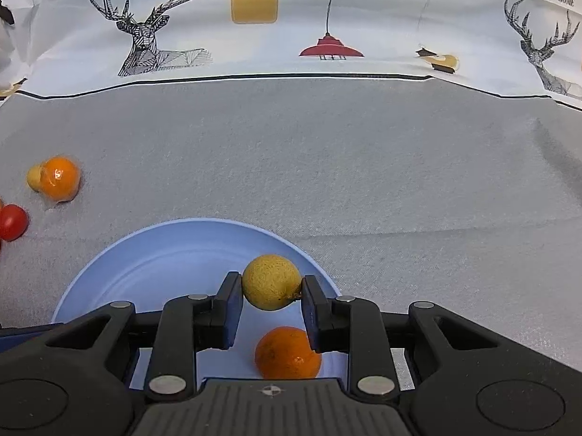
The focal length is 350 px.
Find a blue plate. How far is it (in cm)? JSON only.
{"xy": [166, 261], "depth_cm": 24.2}
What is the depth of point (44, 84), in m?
0.385
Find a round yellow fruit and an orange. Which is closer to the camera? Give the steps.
Round yellow fruit: at (271, 282), depth ≈ 13.5 cm
Orange: at (285, 354), depth ≈ 18.0 cm
Compare the depths: 13.5 < 18.0
Closer: round yellow fruit
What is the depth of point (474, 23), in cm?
41.6
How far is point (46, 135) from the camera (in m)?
0.338
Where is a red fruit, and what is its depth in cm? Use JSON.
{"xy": [11, 222], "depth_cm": 24.7}
